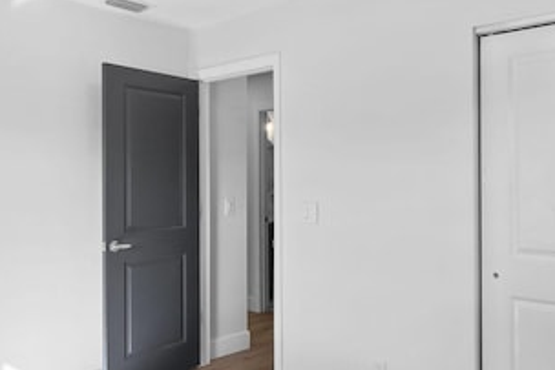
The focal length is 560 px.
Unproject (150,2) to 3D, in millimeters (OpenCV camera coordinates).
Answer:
(-808, -1173, 3650)

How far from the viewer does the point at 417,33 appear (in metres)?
2.90

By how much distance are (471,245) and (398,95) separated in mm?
875

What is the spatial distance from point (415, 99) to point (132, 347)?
239 cm

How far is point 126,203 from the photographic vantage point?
12.2 ft

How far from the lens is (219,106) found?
446 cm

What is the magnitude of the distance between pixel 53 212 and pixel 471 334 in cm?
254

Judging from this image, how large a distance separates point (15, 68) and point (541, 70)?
114 inches

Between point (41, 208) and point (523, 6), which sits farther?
point (41, 208)

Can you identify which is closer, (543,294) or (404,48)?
(543,294)

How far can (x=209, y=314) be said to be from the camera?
4.31 m

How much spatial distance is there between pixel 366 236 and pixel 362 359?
706 millimetres

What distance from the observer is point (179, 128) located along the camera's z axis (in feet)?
13.2

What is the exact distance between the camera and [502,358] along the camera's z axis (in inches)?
105

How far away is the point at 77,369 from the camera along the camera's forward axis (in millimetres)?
3687

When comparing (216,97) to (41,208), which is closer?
(41,208)

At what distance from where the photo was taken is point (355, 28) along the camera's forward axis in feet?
10.5

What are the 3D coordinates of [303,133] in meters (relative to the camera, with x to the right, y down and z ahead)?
(0.17, -0.32, 3.49)

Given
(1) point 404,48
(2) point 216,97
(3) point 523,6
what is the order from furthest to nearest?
(2) point 216,97 > (1) point 404,48 > (3) point 523,6

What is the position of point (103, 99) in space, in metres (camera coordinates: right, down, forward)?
(-1.09, -0.54, 3.59)

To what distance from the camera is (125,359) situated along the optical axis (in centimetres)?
370

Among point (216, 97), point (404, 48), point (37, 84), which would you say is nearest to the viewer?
point (404, 48)

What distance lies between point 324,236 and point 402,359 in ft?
2.74
